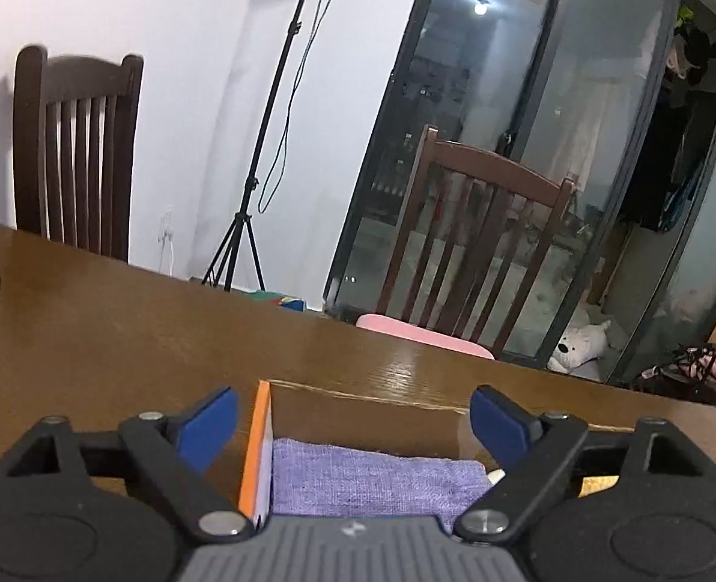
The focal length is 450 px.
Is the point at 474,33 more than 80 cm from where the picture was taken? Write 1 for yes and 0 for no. 1
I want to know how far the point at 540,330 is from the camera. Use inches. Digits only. 85.5
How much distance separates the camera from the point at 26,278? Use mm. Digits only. 374
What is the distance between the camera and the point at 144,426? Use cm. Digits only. 9.1
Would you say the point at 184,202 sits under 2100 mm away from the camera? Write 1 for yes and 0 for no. 1
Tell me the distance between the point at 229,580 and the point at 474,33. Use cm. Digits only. 195.6
